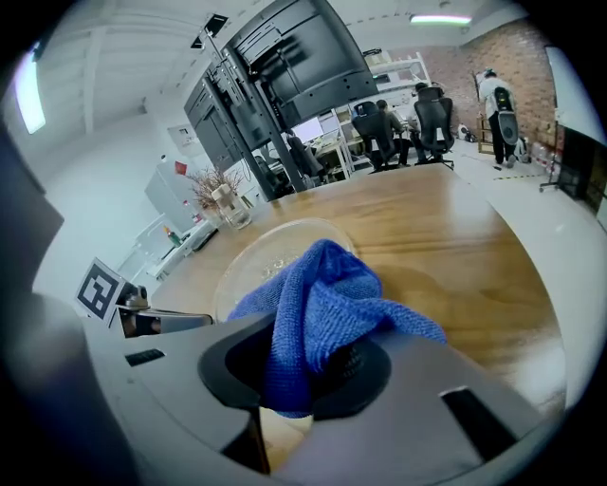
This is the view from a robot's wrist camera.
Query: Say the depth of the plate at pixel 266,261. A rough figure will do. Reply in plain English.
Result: The camera is 25 cm from the plate at pixel 266,261.
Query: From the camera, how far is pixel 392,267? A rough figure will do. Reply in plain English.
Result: 15 cm or so.
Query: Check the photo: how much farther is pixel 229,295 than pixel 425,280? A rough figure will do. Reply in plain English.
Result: 11 cm.
